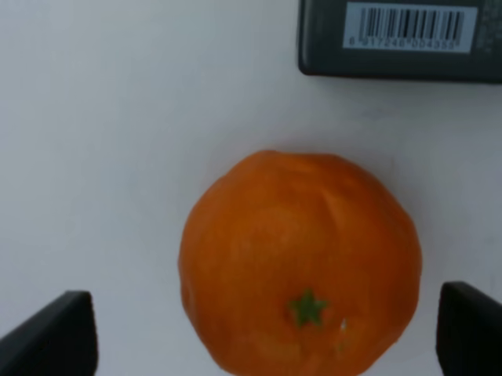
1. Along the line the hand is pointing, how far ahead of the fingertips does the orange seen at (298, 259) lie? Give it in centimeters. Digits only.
1.3
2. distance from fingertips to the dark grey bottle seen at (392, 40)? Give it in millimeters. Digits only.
87
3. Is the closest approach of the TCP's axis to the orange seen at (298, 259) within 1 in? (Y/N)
Y
